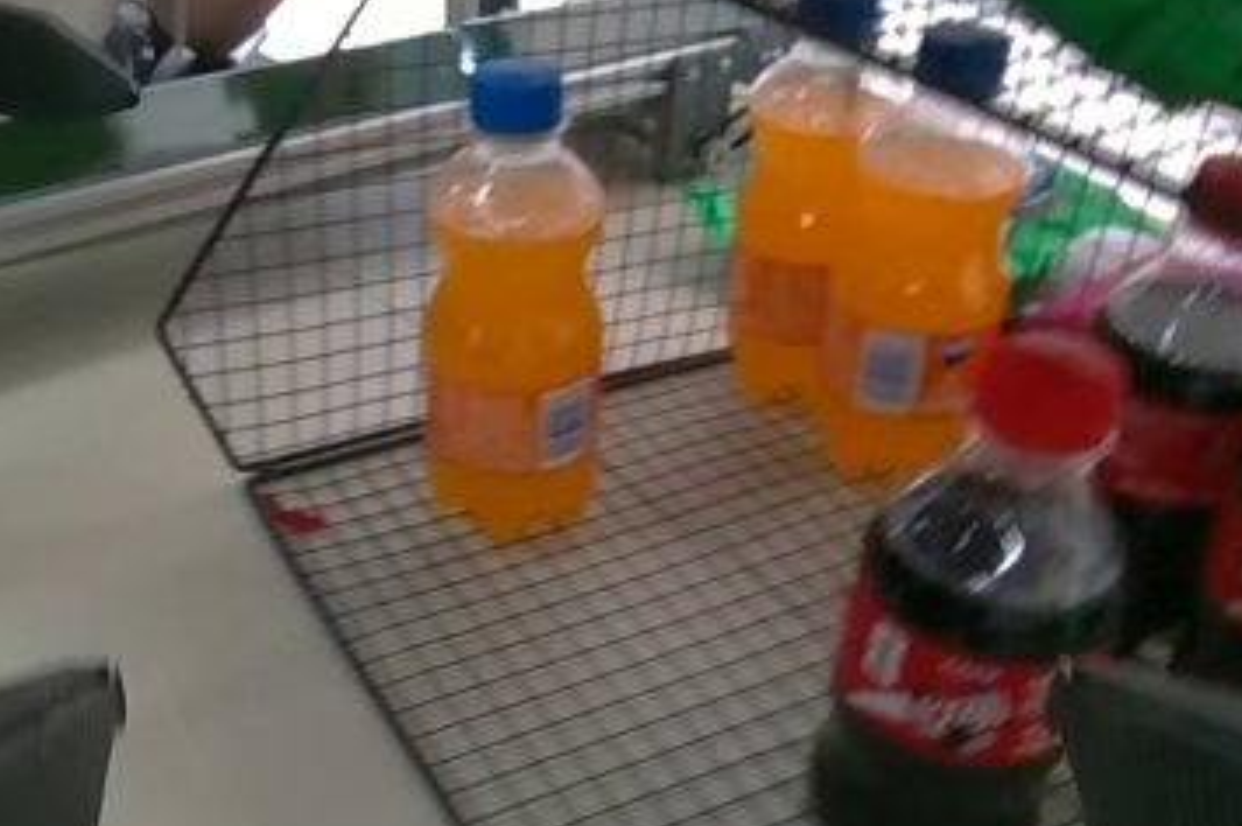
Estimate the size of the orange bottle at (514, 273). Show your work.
True size ≈ 16.4 cm
Edge pixels: (509, 541), (518, 61)
Size in the image = √((518 - 509)² + (541 - 61)²) = 480 px
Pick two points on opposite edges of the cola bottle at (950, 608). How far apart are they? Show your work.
True size ≈ 5.9 cm
Edge pixels: (855, 586), (1108, 645)
Size in the image = √((1108 - 855)² + (645 - 586)²) = 260 px
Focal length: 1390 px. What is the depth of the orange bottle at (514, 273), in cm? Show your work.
Depth = focal length · true size / size in the image = 1390 · 16.4 / 480 = 47.5 cm
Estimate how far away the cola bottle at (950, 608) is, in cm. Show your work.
Depth = focal length · true size / size in the image = 1390 · 5.9 / 260 = 31.5 cm
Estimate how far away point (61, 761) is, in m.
0.089
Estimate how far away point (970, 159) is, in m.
0.466
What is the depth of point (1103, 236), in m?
0.484
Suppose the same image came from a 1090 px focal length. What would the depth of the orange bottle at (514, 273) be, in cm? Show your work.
Depth = focal length · true size / size in the image = 1090 · 16.4 / 480 = 37.2 cm
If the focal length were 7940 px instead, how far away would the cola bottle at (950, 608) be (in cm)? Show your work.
Depth = focal length · true size / size in the image = 7940 · 5.9 / 260 = 180.2 cm
